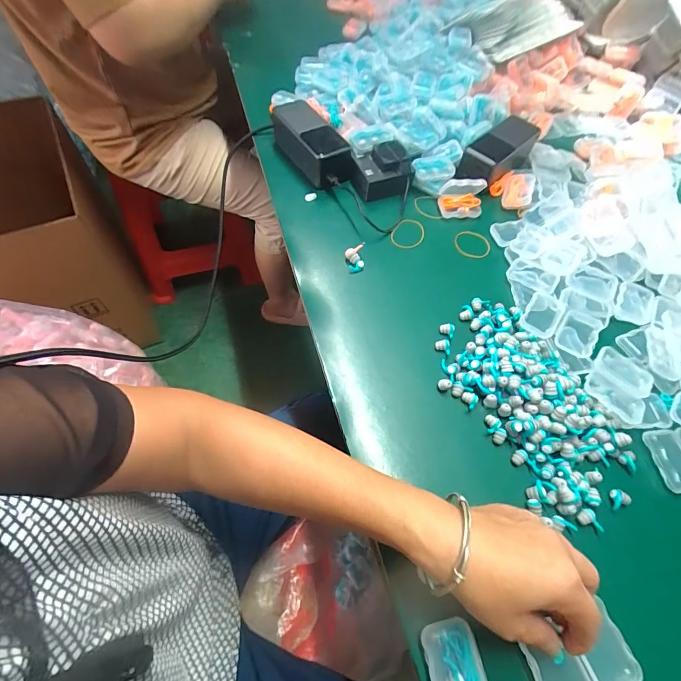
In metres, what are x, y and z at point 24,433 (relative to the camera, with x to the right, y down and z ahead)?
(-0.161, 0.048, 0.185)

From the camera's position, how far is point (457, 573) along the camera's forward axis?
0.214 meters

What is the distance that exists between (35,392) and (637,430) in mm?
484

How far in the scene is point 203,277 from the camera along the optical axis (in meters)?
1.180

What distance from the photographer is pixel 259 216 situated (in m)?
0.873

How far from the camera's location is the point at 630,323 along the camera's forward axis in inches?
16.39

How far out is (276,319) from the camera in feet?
4.019

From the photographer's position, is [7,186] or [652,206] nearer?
[652,206]

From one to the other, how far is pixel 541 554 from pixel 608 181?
0.496 m

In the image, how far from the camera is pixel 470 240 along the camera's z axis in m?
0.465

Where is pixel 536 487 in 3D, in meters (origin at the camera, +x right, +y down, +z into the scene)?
(0.169, 0.127, 0.314)

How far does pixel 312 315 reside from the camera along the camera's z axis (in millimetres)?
392

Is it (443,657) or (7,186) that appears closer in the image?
(443,657)

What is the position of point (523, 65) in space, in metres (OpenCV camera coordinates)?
(0.303, -0.455, 0.599)

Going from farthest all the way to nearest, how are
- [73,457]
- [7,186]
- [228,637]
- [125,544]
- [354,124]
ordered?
1. [7,186]
2. [354,124]
3. [228,637]
4. [125,544]
5. [73,457]

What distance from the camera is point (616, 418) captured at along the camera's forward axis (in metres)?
0.346

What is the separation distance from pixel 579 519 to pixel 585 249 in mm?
301

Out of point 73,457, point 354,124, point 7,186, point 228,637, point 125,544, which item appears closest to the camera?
point 73,457

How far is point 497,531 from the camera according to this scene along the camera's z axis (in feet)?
0.770

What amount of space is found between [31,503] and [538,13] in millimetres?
888

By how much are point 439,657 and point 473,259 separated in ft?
1.282

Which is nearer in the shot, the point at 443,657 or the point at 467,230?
the point at 443,657

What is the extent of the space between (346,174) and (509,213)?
225 mm
